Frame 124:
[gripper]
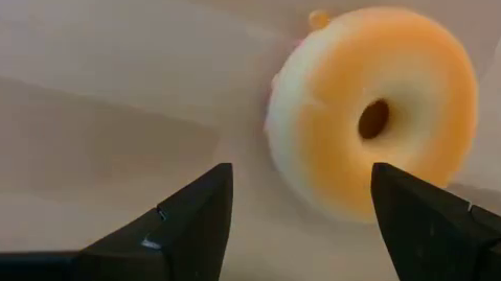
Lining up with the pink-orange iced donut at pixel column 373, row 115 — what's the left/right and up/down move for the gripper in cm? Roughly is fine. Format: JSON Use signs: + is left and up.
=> {"left_cm": -3, "up_cm": 1}
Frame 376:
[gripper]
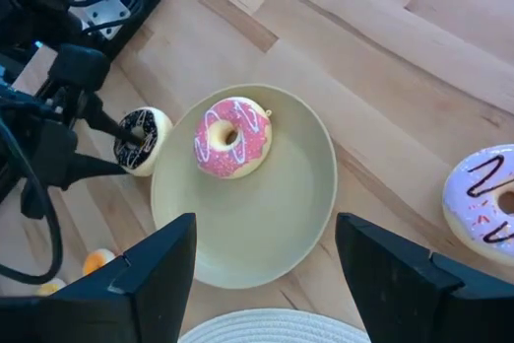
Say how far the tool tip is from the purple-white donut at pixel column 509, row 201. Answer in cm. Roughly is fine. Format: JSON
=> {"estimate_cm": 21}
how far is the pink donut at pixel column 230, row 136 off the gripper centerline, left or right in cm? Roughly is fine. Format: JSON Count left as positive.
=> {"left_cm": 2}
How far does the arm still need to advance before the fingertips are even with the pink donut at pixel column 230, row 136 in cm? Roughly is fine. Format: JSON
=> {"estimate_cm": 22}
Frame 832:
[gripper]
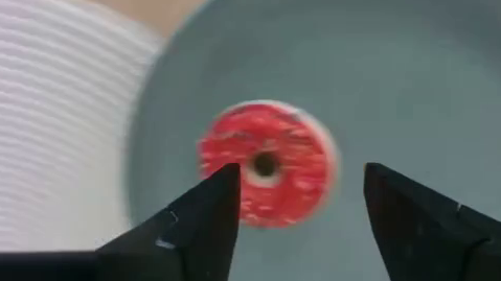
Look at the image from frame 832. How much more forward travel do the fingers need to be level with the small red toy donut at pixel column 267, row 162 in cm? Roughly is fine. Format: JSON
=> {"estimate_cm": 2}
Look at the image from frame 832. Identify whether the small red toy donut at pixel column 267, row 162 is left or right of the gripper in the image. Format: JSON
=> {"estimate": "left"}
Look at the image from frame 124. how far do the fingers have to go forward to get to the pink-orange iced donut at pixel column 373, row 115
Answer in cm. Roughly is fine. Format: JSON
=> {"estimate_cm": 5}
